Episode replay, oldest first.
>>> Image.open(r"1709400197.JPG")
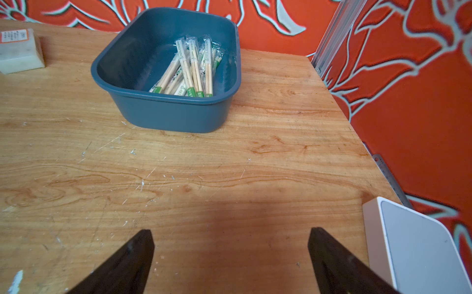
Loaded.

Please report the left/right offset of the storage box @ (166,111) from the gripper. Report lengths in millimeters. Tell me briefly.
78 mm left, approximately.
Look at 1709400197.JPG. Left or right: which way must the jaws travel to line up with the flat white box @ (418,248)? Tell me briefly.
Hmm, right.
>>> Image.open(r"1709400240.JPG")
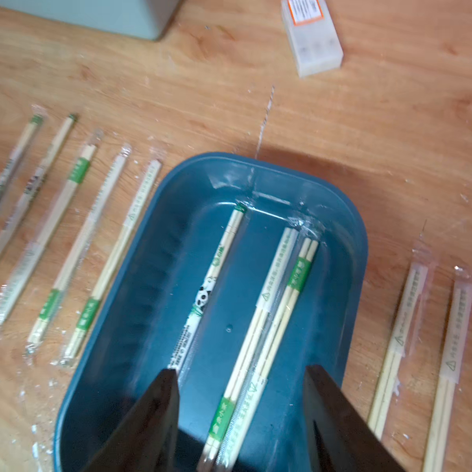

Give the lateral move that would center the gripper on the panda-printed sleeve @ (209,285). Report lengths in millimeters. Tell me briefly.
Maybe 30 mm left.
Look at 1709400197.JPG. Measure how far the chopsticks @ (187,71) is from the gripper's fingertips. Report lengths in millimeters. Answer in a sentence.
That's about 268 mm.
